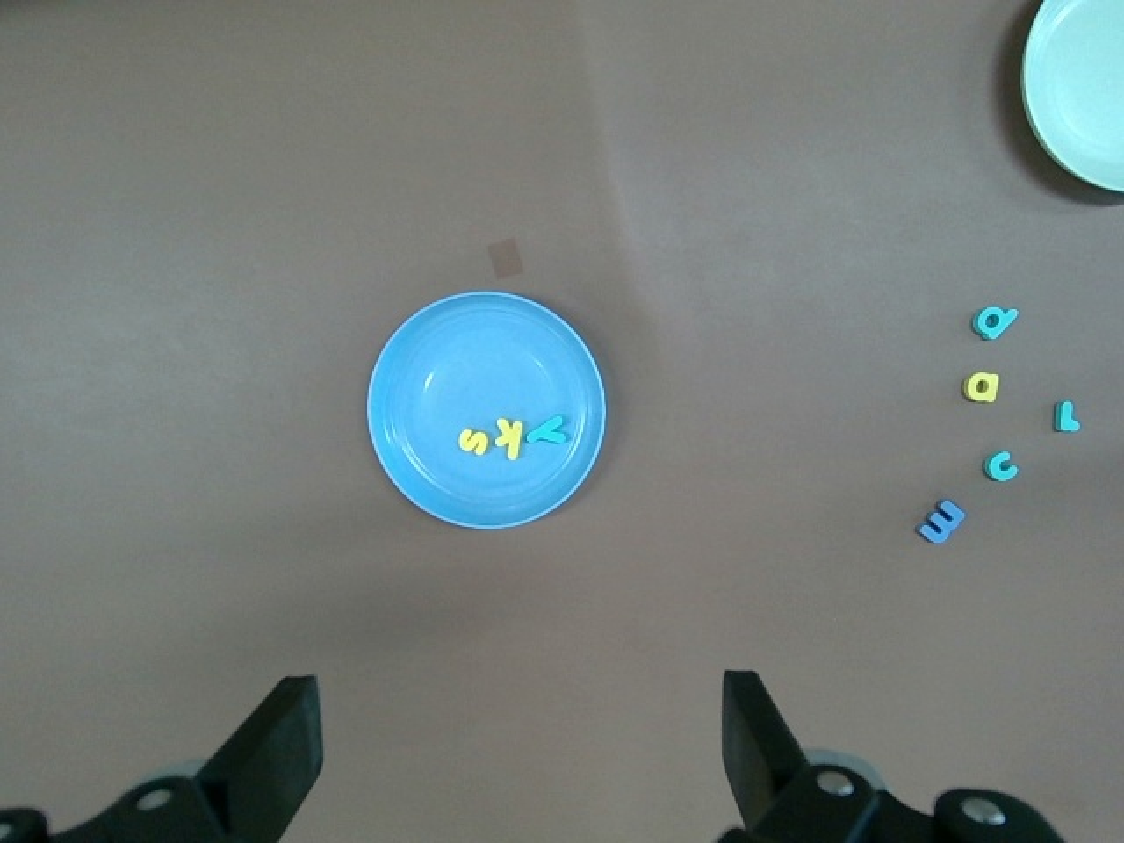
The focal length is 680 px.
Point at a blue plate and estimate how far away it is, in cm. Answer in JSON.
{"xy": [485, 399], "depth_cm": 58.6}
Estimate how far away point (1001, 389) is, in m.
0.579
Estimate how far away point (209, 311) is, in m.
0.588
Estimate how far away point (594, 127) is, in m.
0.564
